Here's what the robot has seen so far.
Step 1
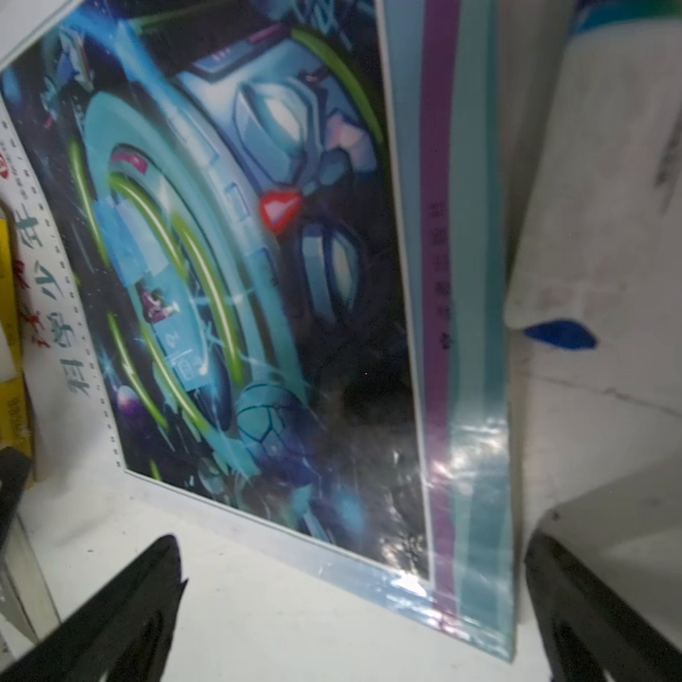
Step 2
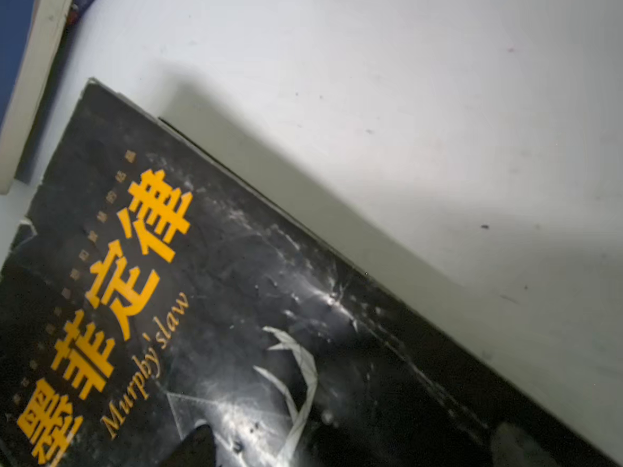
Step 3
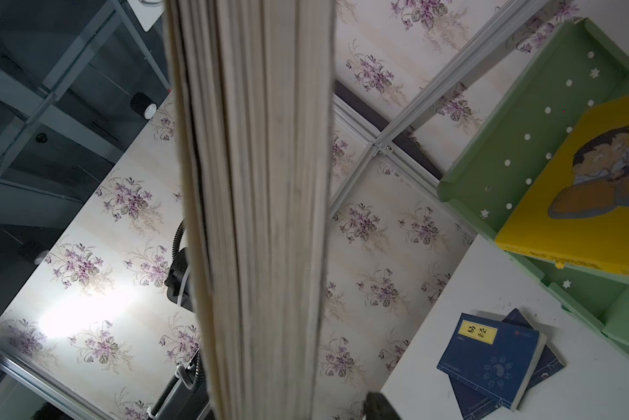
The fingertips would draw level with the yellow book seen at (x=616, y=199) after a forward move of 5.0in.
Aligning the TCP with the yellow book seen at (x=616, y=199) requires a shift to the right.
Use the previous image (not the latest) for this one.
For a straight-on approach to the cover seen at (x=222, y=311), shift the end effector 1.6in left and 0.6in up.
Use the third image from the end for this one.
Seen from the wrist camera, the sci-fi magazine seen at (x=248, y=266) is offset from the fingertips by 1.1in left.
